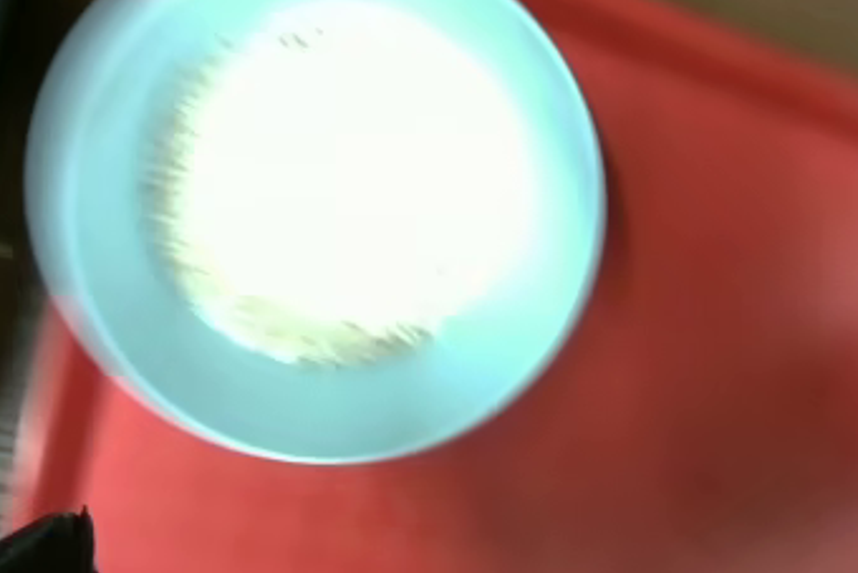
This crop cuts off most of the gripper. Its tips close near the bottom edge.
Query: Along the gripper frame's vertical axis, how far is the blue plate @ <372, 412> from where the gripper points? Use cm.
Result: The gripper should go 5.8 cm down.
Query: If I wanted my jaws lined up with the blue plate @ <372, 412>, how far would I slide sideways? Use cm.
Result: Maybe 3.3 cm to the left.
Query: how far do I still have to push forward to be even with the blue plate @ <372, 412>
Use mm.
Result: That'd be 107 mm.
